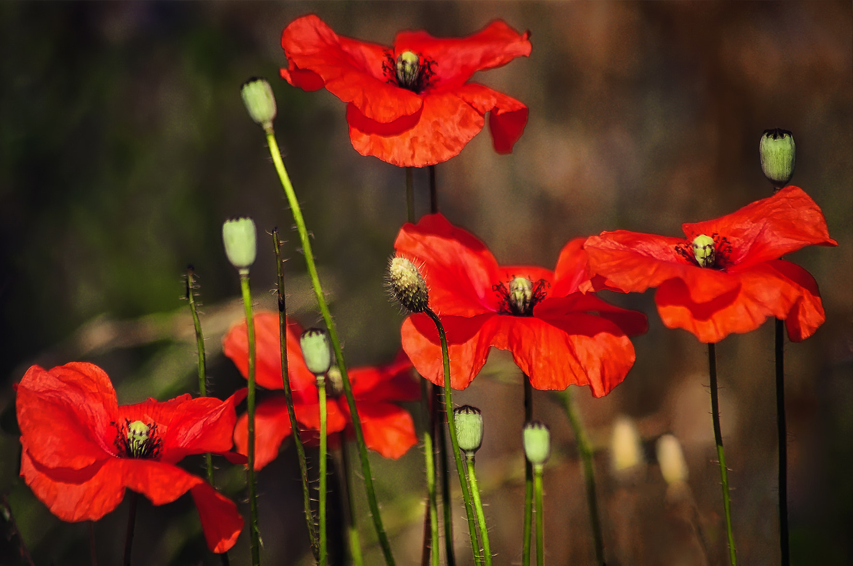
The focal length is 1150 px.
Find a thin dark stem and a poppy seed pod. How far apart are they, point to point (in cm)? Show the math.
Thin dark stem: pixel (290, 402), depth: about 32.7 cm
Poppy seed pod: pixel (778, 156), depth: about 33.5 cm
Difference across the image: about 15.8 cm
Depth difference = 33.5 - 32.7 = 0.8 cm
Distance = sqrt(difference across the image^2 + depth difference^2) = sqrt(15.8^2 + 0.8^2) = 15.8 cm
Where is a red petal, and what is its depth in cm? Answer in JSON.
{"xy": [769, 227], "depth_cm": 33.5}
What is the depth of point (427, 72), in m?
0.394
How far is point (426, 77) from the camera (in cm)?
39.1
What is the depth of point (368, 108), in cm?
33.9
